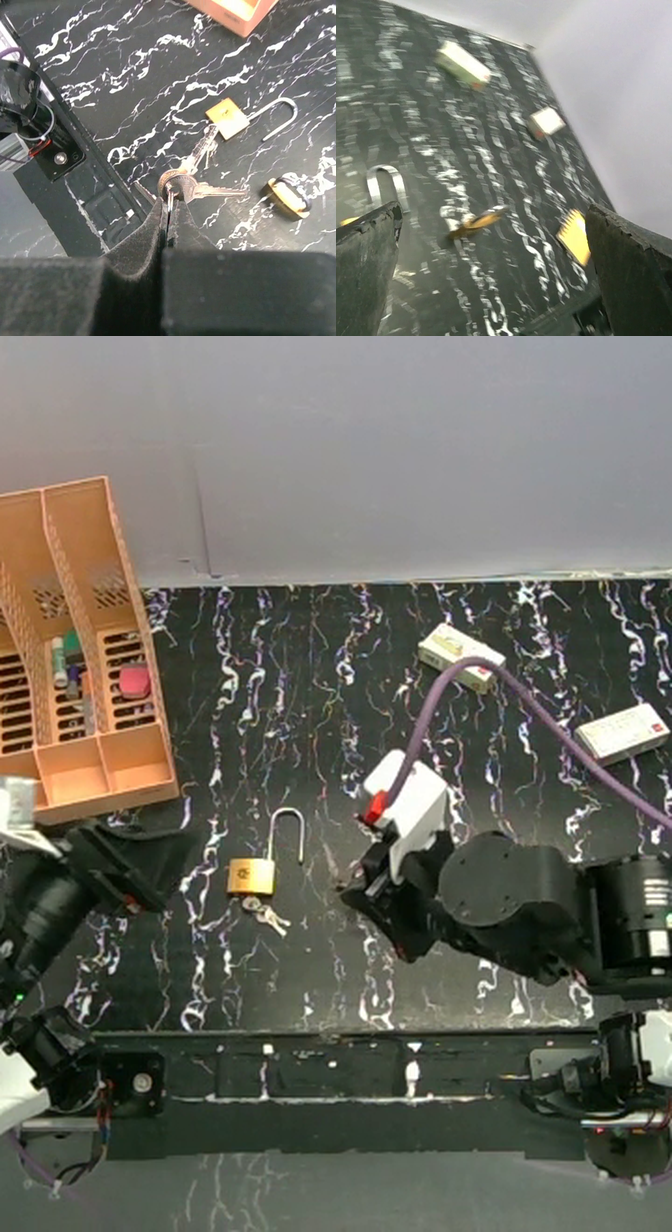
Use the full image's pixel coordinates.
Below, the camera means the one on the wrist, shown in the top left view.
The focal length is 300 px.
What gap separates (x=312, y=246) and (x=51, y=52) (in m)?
0.55

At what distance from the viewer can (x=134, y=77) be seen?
52.8 cm

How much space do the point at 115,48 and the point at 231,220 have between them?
1.184 feet

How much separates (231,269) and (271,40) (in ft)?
1.85

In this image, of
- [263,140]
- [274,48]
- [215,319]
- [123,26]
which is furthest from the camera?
[123,26]

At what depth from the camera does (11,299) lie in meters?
0.03

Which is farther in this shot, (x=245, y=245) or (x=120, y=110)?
(x=120, y=110)

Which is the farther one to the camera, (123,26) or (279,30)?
(123,26)

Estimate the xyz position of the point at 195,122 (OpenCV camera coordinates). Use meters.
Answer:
(0.046, -0.074, 0.492)

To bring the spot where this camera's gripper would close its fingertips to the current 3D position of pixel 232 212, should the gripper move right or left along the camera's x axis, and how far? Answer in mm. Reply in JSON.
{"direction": "right", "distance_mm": 94}

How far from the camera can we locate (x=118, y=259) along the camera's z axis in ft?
0.25

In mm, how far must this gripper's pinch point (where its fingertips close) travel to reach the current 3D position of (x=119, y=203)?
336

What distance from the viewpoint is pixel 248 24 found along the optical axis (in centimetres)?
49.8

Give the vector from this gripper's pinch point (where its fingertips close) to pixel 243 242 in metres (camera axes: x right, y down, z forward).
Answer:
(0.109, 0.089, 0.283)

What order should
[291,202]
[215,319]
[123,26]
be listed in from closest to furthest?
[215,319], [291,202], [123,26]

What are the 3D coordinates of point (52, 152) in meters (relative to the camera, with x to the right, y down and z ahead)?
(-0.186, -0.025, 0.504)

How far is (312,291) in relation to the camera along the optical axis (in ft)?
0.10

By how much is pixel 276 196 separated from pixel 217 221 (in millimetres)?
92

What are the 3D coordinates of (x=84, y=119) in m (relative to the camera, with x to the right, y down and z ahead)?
(-0.139, -0.081, 0.518)

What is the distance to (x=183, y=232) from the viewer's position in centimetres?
9.8

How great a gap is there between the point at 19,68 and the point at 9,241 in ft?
0.85

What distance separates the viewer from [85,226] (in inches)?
18.40

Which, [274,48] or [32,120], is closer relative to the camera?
[32,120]

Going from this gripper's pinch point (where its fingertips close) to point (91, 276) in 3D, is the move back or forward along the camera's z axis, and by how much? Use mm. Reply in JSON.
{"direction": "back", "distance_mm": 115}

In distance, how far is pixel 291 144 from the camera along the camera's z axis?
46.2cm

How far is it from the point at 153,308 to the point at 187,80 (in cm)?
49.2

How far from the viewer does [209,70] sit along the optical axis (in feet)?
1.69
